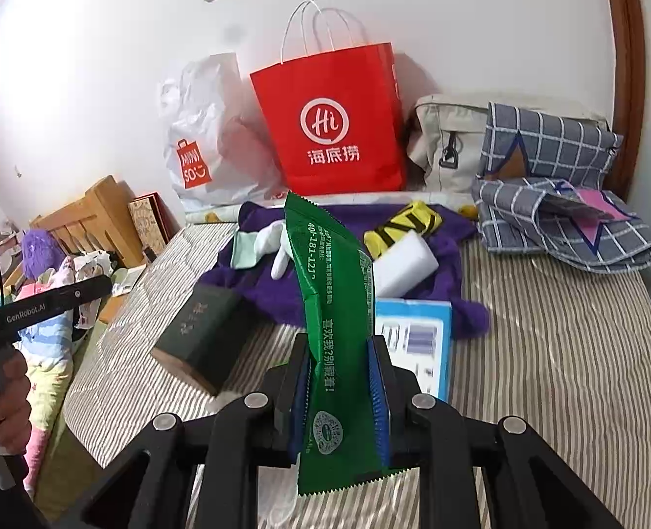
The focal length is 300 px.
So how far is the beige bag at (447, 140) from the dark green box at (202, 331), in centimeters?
They're about 45.6 cm apart.

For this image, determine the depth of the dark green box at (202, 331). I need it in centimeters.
Close to 31.2 cm.

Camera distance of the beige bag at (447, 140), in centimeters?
Depth: 43.8 cm.

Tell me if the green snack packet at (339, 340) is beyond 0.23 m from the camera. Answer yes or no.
No

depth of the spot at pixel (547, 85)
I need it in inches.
Approximately 14.9 in.

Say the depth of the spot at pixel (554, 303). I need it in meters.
About 0.289 m from the camera.

